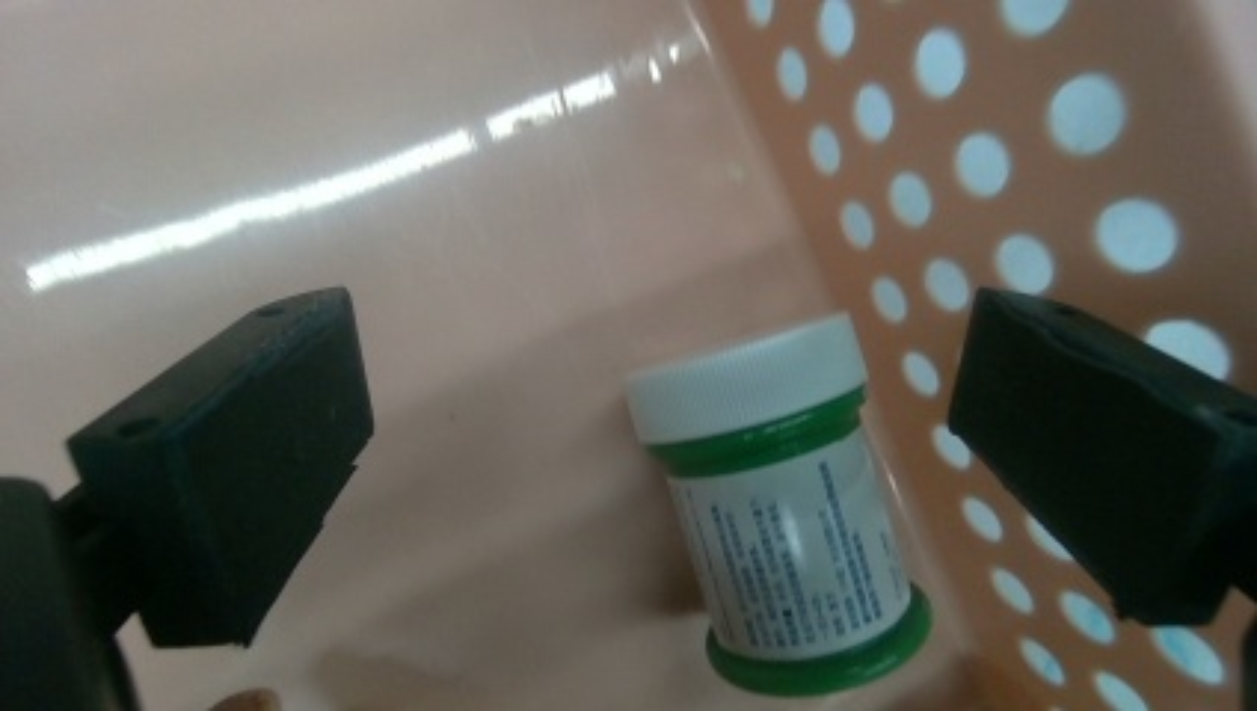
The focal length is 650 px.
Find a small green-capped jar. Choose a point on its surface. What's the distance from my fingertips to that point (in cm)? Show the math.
Where the fingertips would meet: at (657, 328), depth ~ 10.8 cm
Small green-capped jar: at (745, 410), depth ~ 9.7 cm
Forward = object depth - fingertip depth = 9.7 - 10.8 = -1.1 cm
Right of the fingertips ~ 1.3 cm
Down from the fingertips ~ 1.3 cm
Straight-line distance = sqrt(forward**2 + right**2 + down**2) = sqrt((-1.1)**2 + 1.3**2 + 1.3**2) = 2.1 cm
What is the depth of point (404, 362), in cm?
12.3
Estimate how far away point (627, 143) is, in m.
0.133
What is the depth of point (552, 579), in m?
0.127
